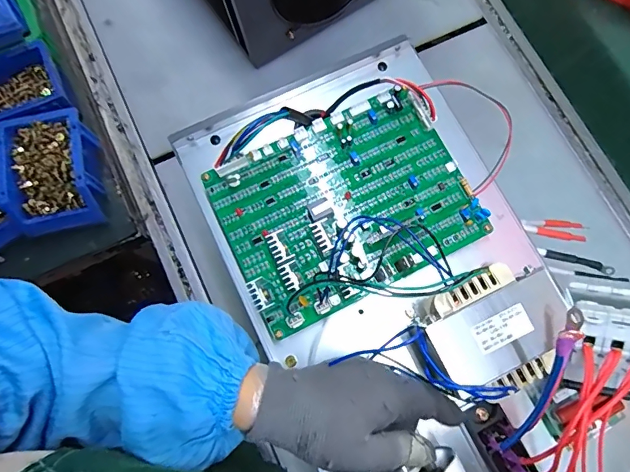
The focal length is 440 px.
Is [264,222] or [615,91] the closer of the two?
[264,222]

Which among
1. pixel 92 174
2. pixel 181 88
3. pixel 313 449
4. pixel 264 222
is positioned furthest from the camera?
pixel 181 88

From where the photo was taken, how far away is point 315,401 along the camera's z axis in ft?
0.988

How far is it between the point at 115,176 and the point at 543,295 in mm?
603

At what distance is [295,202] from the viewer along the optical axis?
389mm

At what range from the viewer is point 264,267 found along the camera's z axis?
1.241 feet

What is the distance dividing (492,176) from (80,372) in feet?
1.179

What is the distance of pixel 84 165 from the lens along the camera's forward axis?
61.5 cm

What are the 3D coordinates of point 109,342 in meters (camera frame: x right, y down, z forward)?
(-0.136, 0.071, 0.307)

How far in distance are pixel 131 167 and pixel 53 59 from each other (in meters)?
0.175

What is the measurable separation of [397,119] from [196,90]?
431 mm

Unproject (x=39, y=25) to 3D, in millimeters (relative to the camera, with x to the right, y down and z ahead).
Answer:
(-393, -303, 666)

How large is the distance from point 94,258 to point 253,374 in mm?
428

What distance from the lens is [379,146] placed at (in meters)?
0.395

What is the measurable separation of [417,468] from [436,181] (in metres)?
0.231

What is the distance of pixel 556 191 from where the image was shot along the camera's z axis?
61.6cm

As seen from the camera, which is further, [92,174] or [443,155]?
[92,174]

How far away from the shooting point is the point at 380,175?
1.279 feet

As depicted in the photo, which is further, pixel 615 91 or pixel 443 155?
pixel 615 91

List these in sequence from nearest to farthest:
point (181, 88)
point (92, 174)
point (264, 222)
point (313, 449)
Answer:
point (313, 449) → point (264, 222) → point (92, 174) → point (181, 88)

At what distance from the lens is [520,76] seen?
69.3 centimetres

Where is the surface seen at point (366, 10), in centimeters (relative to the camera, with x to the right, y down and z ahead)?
(8.9, -37.8, 72.6)

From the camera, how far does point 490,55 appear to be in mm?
700
